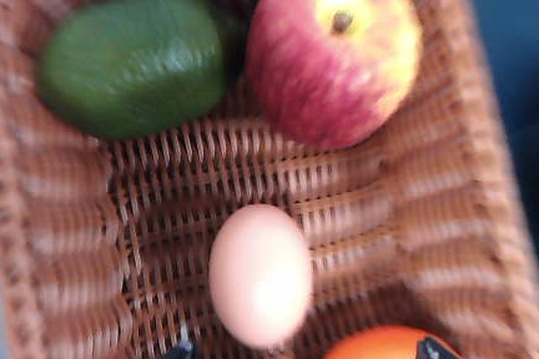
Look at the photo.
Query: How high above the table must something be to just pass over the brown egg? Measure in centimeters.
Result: Approximately 5.2 cm
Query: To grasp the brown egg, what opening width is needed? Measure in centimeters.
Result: Approximately 4.2 cm
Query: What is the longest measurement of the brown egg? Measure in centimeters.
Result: Approximately 5.9 cm
